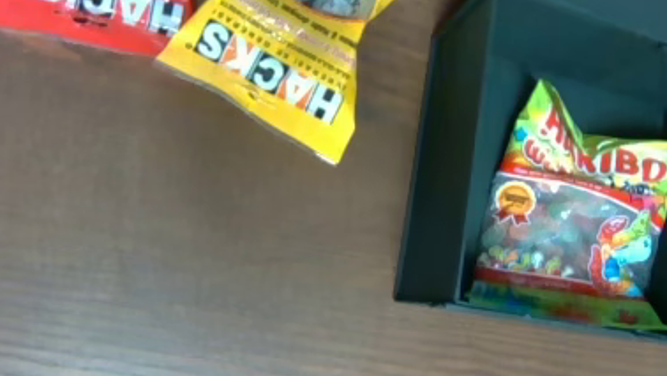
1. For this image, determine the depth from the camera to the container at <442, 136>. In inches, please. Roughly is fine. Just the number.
13
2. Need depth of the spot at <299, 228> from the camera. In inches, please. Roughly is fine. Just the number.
14
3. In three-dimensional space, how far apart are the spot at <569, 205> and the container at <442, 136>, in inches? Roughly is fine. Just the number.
4
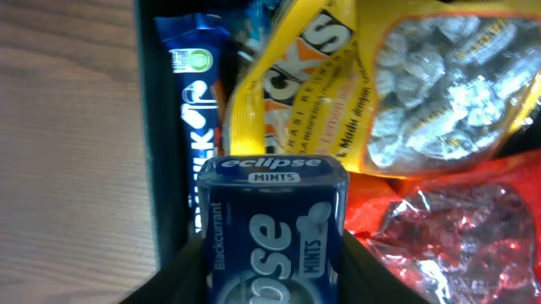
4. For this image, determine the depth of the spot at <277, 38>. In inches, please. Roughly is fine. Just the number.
4
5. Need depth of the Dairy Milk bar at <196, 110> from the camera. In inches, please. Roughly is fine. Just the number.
5
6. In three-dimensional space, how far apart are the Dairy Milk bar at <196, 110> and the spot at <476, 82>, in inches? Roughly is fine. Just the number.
5
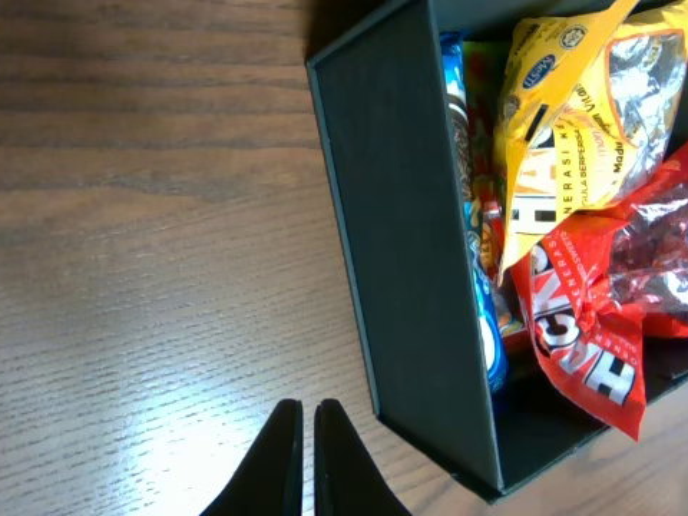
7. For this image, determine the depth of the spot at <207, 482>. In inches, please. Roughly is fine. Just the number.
8
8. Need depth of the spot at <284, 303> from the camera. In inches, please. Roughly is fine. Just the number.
8
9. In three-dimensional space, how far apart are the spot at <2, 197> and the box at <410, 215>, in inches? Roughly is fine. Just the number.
6
